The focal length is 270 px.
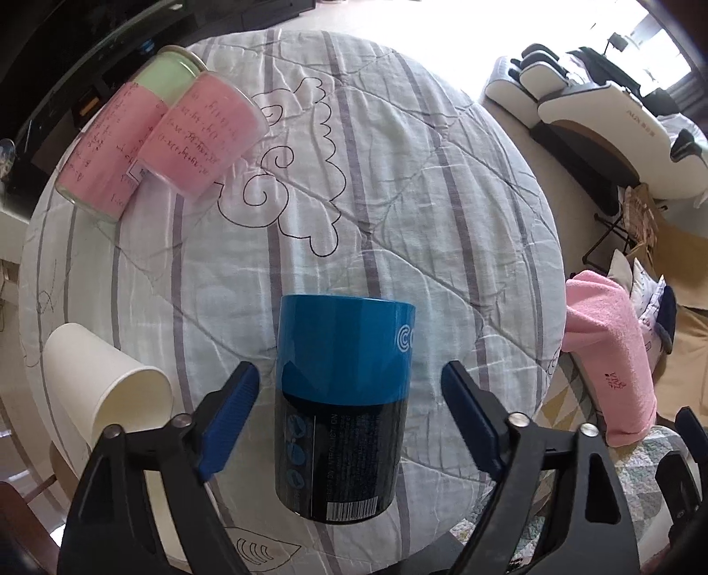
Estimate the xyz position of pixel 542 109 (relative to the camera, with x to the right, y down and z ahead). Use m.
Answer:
(0.991, -0.923, 0.877)

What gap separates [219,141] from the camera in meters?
0.13

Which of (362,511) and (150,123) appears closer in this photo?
(362,511)

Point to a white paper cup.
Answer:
(104, 389)

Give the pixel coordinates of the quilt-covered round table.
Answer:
[398, 185]

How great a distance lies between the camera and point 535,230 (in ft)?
0.60

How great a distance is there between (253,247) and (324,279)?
50 mm

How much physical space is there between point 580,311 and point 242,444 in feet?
2.34

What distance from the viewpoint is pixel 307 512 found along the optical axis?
0.10 m

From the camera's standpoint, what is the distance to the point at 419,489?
0.15m

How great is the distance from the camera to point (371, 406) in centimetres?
10.1

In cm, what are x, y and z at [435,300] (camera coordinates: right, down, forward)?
(5.6, 0.6, 16.9)

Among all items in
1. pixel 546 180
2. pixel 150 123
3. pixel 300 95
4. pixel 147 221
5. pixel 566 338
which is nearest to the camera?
pixel 150 123

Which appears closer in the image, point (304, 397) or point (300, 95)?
point (304, 397)

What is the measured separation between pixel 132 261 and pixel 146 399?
0.10 metres

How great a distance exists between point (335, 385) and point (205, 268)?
115 mm

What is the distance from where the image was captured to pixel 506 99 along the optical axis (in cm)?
102.0

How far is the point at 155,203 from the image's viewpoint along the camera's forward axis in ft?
0.52

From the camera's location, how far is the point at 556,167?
3.619 feet
